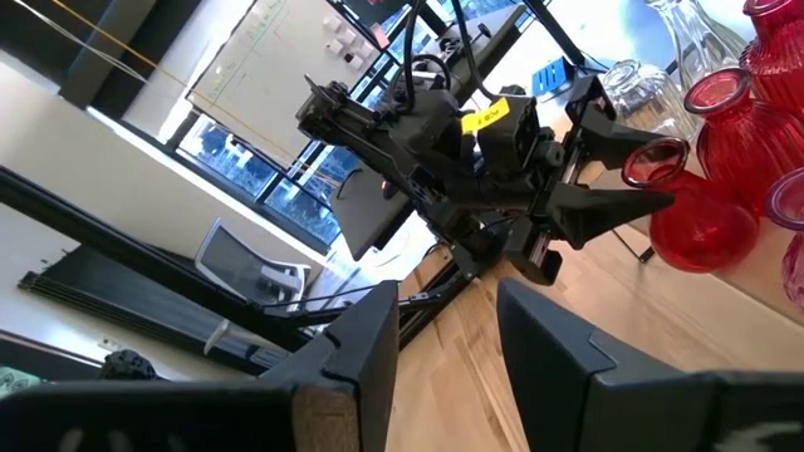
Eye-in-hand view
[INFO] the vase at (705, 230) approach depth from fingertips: 16.6 cm.
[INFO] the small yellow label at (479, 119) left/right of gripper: Right.
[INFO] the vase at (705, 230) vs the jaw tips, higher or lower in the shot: Higher.
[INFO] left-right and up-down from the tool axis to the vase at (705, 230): 19.4 cm to the right, 4.6 cm down.
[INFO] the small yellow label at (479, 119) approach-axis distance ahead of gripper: 24.6 cm.
